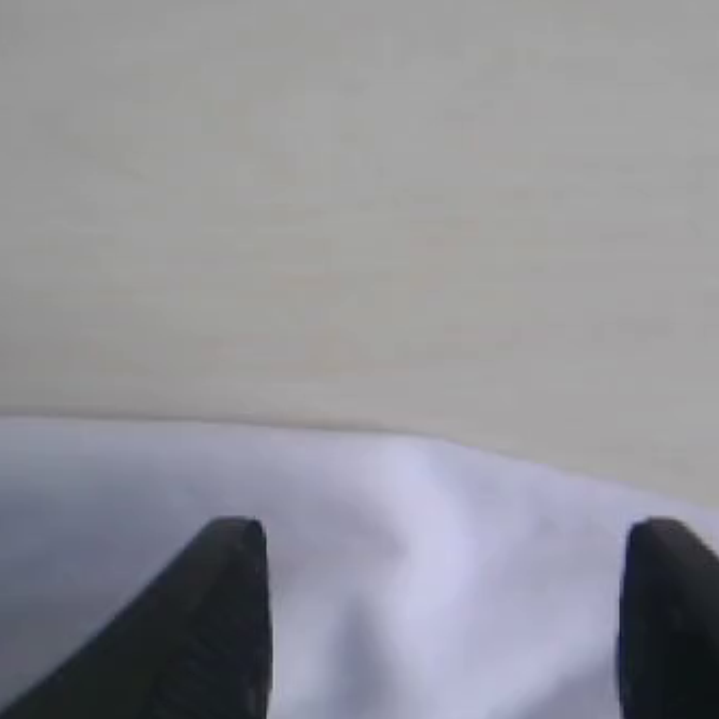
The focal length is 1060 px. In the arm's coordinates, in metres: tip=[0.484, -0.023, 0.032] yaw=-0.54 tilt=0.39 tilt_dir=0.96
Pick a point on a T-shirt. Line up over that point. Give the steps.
T-shirt: pixel (445, 670)
Spot straight below the gripper: (418, 506)
Error right in the image ~ 0.005 m
Error up in the image ~ -0.026 m
Image right, in the arm's axes = (cos(yaw), sin(yaw)) = (cos(-0.54), sin(-0.54)) = (0.858, -0.514)
Image up, in the arm's axes = (-sin(yaw), cos(yaw)) = (0.514, 0.858)
Move = error right * image right + error up * image up = 0.005 * (0.858, -0.514) + (-0.026) * (0.514, 0.858) = (-0.009, -0.025) m
Goal = tip + move = (0.484, -0.023) + (-0.009, -0.025) = (0.475, -0.048) m
Distance to move = sqrt((-0.009)**2 + (-0.025)**2) = 0.027 m
Lined up already (within 0.02 m)? 0.027 >= 0.02, so no
